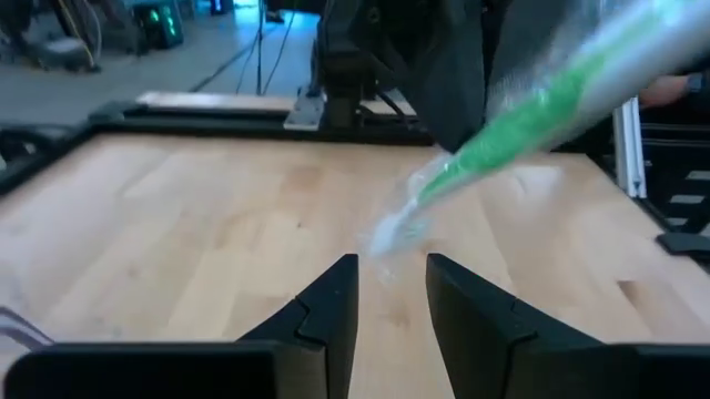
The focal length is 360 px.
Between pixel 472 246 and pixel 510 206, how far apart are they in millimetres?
91

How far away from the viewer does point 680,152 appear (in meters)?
0.497

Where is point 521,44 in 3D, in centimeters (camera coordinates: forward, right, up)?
(10.9, 5.0, 4.9)

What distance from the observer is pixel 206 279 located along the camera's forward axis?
306 mm

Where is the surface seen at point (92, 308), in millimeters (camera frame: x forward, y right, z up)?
(278, -208, -83)

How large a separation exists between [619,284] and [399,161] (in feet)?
0.899

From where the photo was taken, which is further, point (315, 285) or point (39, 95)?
point (39, 95)

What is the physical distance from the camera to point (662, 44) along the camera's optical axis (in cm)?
5.2

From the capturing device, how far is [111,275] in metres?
0.307

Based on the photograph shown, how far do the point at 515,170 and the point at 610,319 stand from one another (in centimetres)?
23.2

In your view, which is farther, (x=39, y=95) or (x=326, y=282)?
(x=39, y=95)

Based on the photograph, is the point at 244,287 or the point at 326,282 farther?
the point at 244,287

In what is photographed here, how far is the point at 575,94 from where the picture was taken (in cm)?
6.2

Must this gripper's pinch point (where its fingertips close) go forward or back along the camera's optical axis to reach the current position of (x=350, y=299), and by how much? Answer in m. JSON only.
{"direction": "back", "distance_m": 0.031}

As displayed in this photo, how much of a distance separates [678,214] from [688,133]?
122 millimetres

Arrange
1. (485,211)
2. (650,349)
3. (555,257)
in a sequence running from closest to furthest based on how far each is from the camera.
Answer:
(650,349), (555,257), (485,211)

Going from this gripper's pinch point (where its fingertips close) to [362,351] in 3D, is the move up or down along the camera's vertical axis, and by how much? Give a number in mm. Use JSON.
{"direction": "down", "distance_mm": 87}

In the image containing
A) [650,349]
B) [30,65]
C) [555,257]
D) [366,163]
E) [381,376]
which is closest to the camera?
[650,349]

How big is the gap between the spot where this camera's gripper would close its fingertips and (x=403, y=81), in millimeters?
64

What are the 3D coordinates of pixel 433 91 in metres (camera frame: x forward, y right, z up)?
(0.108, 0.023, 0.034)

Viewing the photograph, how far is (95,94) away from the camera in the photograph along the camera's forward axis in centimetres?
302.2

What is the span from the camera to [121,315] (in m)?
0.274

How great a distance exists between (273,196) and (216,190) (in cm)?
7.0

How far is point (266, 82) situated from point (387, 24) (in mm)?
3407

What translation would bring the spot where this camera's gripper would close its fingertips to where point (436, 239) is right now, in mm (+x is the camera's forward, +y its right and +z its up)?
(245, 68, -17)

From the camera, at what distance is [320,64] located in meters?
0.488

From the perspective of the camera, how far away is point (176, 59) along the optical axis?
13.023 feet
